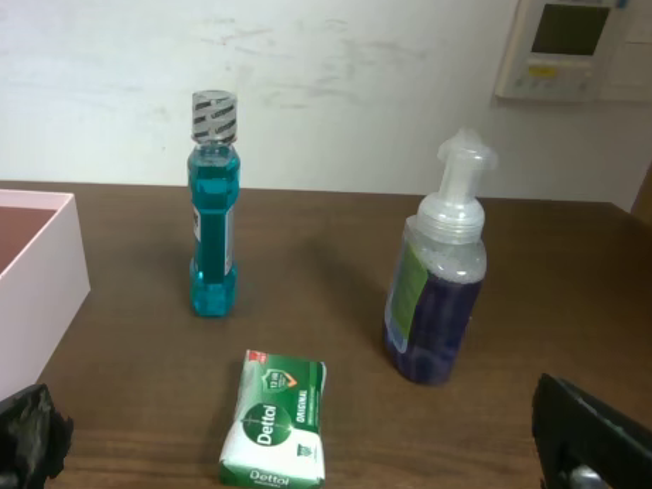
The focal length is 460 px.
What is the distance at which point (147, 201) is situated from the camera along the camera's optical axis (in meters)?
0.56

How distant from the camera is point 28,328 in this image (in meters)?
0.28

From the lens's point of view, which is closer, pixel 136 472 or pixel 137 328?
pixel 136 472

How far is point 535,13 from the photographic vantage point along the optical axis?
55.3 cm

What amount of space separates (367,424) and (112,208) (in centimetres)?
39.5

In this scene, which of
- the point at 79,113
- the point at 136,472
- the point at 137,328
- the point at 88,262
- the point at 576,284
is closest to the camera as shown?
the point at 136,472

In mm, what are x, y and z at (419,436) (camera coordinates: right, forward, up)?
(59, 304, -124)

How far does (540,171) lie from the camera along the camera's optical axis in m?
0.68

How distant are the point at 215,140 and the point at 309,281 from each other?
7.05 inches

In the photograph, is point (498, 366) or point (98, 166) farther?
point (98, 166)

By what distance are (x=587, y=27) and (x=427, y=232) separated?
1.418 feet

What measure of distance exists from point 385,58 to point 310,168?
0.17 m

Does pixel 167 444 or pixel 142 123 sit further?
pixel 142 123

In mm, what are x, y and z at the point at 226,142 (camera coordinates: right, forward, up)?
(-71, 323, 74)

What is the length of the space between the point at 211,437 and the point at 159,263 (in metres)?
0.21

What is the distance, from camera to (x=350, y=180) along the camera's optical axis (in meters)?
0.64

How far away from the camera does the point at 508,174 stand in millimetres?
675

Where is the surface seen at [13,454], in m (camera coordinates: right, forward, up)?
(-0.054, 0.074, -0.037)

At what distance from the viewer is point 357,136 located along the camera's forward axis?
0.61 m

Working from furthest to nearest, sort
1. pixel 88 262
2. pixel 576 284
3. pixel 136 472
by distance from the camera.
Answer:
pixel 576 284, pixel 88 262, pixel 136 472

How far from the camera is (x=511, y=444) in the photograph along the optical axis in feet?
1.02

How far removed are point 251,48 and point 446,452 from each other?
0.46 m

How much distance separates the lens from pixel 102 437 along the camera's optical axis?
0.27 m
